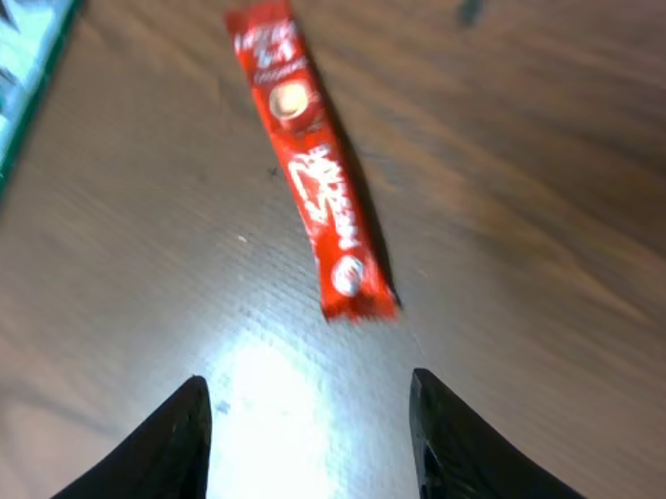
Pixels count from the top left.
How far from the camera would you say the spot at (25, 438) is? The spot at (25, 438) has a depth from the camera of 27.4 cm.
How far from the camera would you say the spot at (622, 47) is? The spot at (622, 47) has a depth from the camera of 18.7 cm.
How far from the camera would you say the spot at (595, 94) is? The spot at (595, 94) has a depth from the camera of 19.0 cm.
